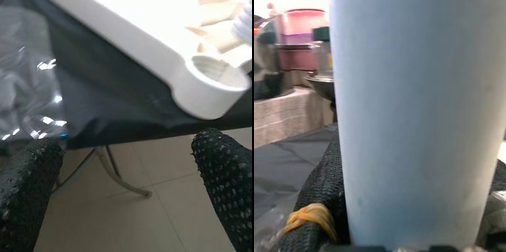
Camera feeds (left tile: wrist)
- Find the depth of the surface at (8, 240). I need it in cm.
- 5.7 cm
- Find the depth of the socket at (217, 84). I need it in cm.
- 20.2 cm
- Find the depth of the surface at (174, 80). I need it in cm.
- 24.1 cm
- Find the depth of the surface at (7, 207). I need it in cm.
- 5.6 cm
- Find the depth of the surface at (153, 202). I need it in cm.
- 90.9 cm
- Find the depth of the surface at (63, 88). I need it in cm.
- 18.8 cm
